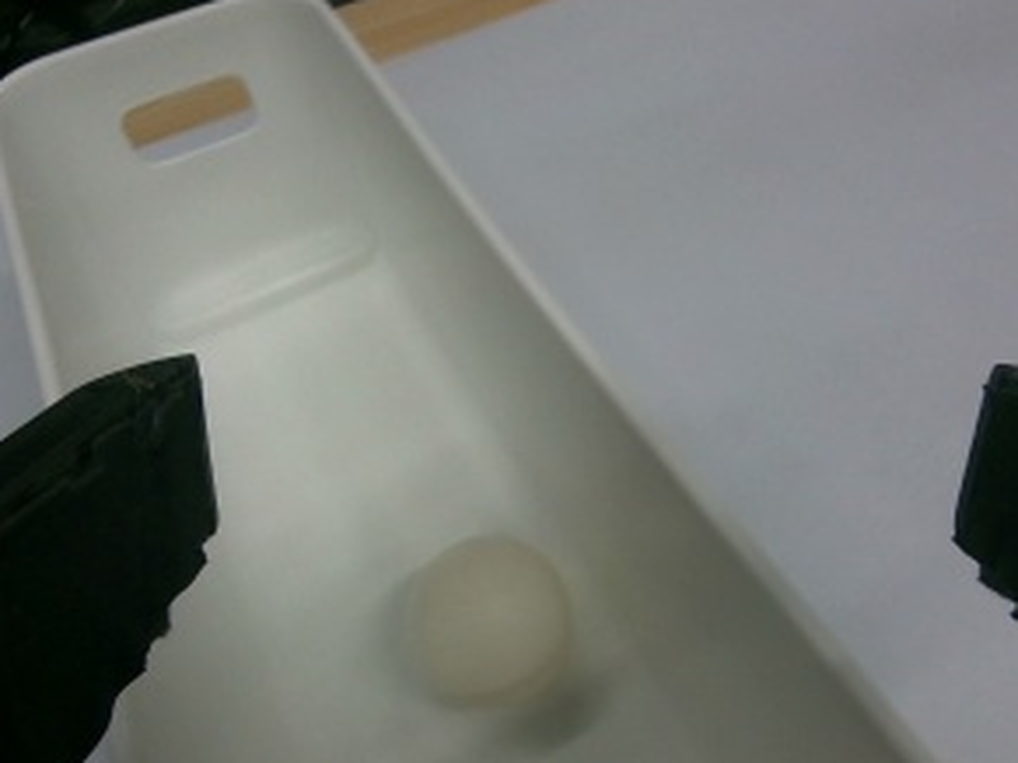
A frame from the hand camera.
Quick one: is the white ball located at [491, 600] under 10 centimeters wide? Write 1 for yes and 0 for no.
1
